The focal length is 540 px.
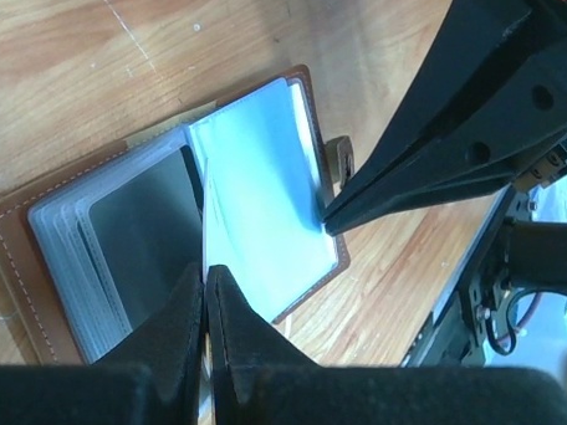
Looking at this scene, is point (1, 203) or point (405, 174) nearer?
point (1, 203)

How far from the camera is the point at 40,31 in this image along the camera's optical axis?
153 mm

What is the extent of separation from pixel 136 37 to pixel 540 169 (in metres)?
0.16

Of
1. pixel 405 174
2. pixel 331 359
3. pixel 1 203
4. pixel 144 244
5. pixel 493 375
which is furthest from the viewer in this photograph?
pixel 331 359

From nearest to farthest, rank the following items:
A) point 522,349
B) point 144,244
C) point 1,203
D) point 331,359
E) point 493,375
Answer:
point 493,375, point 1,203, point 144,244, point 331,359, point 522,349

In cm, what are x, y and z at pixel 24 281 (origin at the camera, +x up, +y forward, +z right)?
(-2.0, 14.4, -7.4)

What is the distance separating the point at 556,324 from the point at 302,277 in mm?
652

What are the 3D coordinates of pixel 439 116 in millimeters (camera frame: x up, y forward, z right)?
(35, 203, 56)

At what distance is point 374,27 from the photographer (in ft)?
1.07

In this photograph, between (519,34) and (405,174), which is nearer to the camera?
(519,34)

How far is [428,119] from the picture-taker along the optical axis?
20.5cm

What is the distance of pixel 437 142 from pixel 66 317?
14.3 centimetres

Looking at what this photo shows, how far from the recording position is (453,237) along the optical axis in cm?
44.4

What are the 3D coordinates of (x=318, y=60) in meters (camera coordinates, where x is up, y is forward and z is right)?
(0.078, 0.279, 0.017)

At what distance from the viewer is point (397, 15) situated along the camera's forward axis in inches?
13.75

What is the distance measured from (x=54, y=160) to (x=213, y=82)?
8.0cm

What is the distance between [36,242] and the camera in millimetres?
145

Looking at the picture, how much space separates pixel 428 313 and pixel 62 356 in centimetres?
30.6

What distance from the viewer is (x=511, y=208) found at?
54.7 centimetres

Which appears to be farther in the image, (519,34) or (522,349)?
(522,349)

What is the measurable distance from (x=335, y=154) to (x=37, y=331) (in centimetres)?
15.6

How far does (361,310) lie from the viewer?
12.78 inches

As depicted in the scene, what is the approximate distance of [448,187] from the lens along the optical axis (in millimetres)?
219
